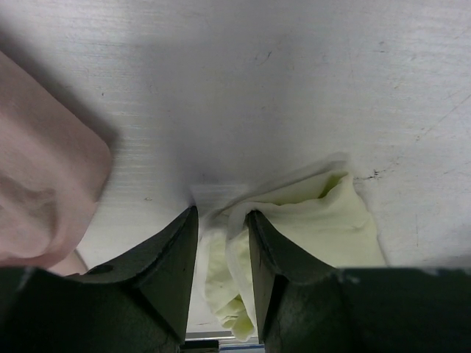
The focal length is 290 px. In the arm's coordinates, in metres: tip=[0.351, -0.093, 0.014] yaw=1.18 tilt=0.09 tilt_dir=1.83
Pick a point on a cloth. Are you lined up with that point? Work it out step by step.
Cloth: pixel (319, 212)
Spot straight below the gripper: (224, 212)
Offset right in the picture ≈ 0.048 m
Offset up in the picture ≈ 0.005 m
Picture right, in the arm's axes = (cos(yaw), sin(yaw)) = (cos(1.18), sin(1.18)) = (0.381, 0.925)
Picture up, in the arm's axes = (-sin(yaw), cos(yaw)) = (-0.925, 0.381)
Move = offset right × picture right + offset up × picture up = 0.048 × (0.381, 0.925) + 0.005 × (-0.925, 0.381) = (0.014, 0.046) m
New position = tip + move = (0.351, -0.093) + (0.014, 0.046) = (0.365, -0.047) m
Distance to move = √(0.014² + 0.046²) = 0.048 m
Lined up (within 0.02 m)? 0.048 ≥ 0.02, so no
